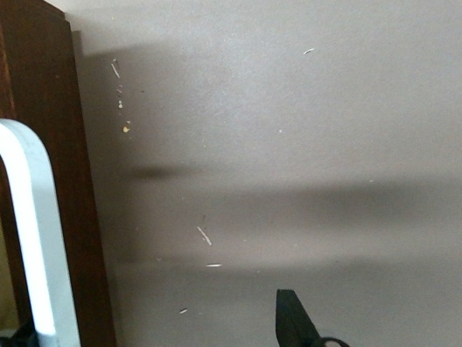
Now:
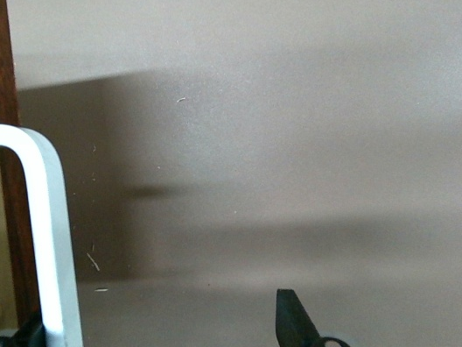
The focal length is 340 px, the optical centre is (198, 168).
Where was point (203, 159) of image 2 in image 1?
[336, 119]
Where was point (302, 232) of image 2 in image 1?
[458, 203]
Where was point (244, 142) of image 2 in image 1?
[389, 97]
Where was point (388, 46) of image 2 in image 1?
out of view
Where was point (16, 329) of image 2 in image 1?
on the gripper
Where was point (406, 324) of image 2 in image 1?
out of view
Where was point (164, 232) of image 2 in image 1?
[287, 203]
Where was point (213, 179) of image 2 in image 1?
[349, 141]
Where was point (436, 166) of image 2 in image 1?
out of view
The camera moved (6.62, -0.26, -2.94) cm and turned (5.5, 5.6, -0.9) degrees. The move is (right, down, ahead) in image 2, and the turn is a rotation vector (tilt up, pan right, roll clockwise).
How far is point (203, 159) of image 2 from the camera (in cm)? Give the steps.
Match in image 1: (336, 119)
Lens distortion: small
Without the rotation = (336, 119) rotated by (-5.5, -5.6, 0.9) degrees = (298, 155)
Parallax in x = 298 − 203 = 95 px
Pixels from centre = 298 − 198 = 100 px
Depth = (focal length × move right − pixels from centre × move ahead) ÷ parallax = (340 × 6.62 − 100 × (-2.94)) ÷ 95 = (2250.8 − (-294)) ÷ 95 = 2544.8 ÷ 95 = 26.8 cm
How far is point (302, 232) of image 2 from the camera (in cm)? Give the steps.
Match in image 1: (458, 203)
Lens distortion: small
Without the rotation = (458, 203) rotated by (-5.5, -5.6, 0.9) degrees = (411, 237)
Parallax in x = 411 − 302 = 109 px
Pixels from centre = 411 − 198 = 213 px
Depth = (focal length × move right − pixels from centre × move ahead) ÷ parallax = (340 × 6.62 − 213 × (-2.94)) ÷ 109 = (2250.8 − (-626.22)) ÷ 109 = 2877.02 ÷ 109 = 26.4 cm
